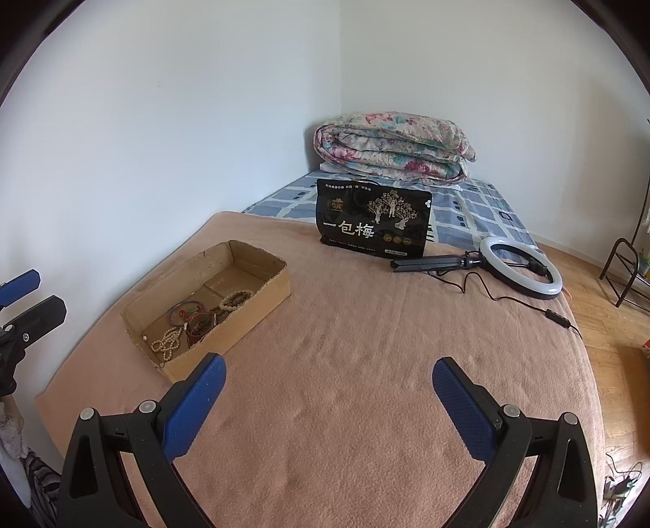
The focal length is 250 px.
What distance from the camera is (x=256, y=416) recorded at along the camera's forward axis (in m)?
0.256

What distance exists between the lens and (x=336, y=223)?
51.3 cm

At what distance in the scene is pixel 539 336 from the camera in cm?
32.3

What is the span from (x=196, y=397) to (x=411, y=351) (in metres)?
0.308

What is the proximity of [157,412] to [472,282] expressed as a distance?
20.74 inches

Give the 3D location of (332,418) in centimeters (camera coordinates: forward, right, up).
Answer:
(25.7, 0.6, -15.7)

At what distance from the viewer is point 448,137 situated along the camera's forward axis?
0.825 m

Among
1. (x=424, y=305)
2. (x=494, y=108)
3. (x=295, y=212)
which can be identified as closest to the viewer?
(x=424, y=305)

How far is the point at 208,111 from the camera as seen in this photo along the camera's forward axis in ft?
1.691

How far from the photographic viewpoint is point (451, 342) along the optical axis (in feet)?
1.107

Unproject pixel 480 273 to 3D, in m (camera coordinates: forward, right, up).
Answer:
(0.473, 0.336, 0.019)

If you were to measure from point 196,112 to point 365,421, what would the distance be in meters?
0.757

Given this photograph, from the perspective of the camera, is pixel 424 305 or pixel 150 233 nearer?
pixel 424 305

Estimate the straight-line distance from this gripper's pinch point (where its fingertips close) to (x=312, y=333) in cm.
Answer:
23.7

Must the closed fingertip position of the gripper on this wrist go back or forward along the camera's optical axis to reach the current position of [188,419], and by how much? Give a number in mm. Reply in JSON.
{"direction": "back", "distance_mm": 59}

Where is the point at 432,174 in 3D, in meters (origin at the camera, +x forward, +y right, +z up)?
(0.982, 0.477, 0.483)

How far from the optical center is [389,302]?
412 mm

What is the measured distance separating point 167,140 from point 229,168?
0.253 metres

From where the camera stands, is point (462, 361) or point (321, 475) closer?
point (321, 475)

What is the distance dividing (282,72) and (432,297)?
3.216 ft

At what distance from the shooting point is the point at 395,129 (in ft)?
2.920

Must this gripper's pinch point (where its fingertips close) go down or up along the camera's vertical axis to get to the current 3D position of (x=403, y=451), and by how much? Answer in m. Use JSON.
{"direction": "down", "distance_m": 0.150}

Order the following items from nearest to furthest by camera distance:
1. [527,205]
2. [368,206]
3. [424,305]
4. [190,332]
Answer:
[190,332] < [424,305] < [368,206] < [527,205]

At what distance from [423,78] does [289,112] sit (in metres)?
0.892

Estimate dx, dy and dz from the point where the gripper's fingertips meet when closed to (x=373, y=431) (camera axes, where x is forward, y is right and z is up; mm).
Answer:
(113, 51, -132)

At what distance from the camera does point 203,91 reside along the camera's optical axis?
466mm

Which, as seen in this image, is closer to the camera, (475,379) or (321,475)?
(321,475)
